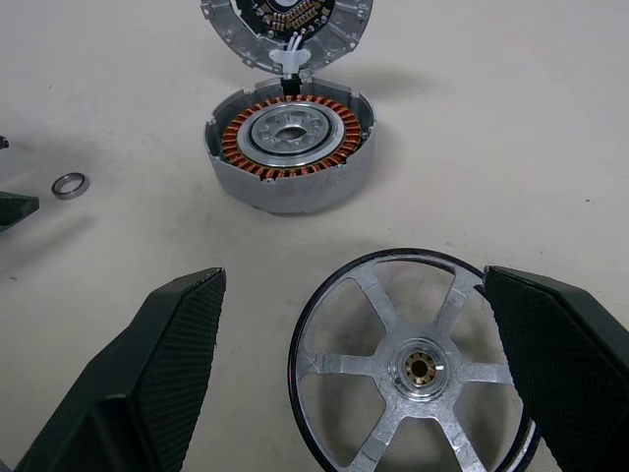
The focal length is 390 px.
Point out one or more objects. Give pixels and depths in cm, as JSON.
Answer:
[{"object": "motor housing", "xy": [290, 151], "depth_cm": 20.4}, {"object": "spoked rotor", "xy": [418, 363], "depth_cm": 12.7}, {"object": "lid", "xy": [288, 26], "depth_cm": 22.0}]

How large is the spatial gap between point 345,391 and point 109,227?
0.501ft

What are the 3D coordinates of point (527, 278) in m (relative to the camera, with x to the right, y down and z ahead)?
(0.048, 0.009, 0.086)

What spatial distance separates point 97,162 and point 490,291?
24.4 centimetres

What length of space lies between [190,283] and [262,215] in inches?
5.01

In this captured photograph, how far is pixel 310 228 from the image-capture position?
0.202 metres

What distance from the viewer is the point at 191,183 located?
0.231 metres

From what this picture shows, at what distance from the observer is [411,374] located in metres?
0.125

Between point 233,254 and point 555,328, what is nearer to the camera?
point 555,328

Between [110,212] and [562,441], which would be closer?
[562,441]

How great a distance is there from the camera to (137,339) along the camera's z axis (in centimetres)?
6.6

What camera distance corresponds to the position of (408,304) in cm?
17.0

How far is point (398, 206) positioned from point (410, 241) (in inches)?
0.95

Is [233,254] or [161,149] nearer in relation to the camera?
[233,254]

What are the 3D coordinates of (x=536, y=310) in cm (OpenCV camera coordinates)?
(4.6, 1.5, 8.0)

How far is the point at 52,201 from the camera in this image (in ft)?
0.751

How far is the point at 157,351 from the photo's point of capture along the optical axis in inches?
2.52

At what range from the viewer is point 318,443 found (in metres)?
0.126
